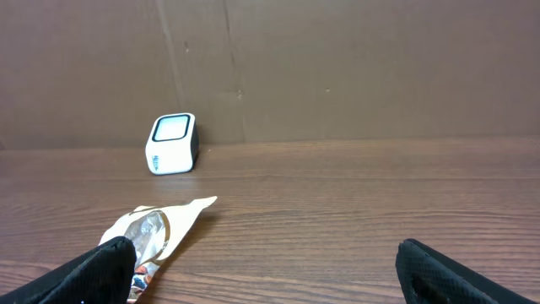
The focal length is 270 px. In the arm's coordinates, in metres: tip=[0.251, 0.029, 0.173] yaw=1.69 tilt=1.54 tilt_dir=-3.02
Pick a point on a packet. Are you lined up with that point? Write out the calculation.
Packet: at (156, 226)
Where the gripper would land, going straight down: below the image
Offset right in the image ≈ -0.153 m
Offset up in the image ≈ 0.192 m
Image right, in the arm's axes = (cos(yaw), sin(yaw)) = (cos(1.69), sin(1.69)) = (-0.119, 0.993)
Image up, in the arm's axes = (-sin(yaw), cos(yaw)) = (-0.993, -0.119)
Move = offset right · image right + offset up · image up = -0.153 · (-0.119, 0.993) + 0.192 · (-0.993, -0.119) = (-0.172, -0.175) m
New position = tip + move = (0.251, 0.029) + (-0.172, -0.175) = (0.079, -0.146) m
Distance to move = √((-0.172)² + (-0.175)²) = 0.245 m
Lined up (within 0.02 m)? 0.245 ≥ 0.02, so no
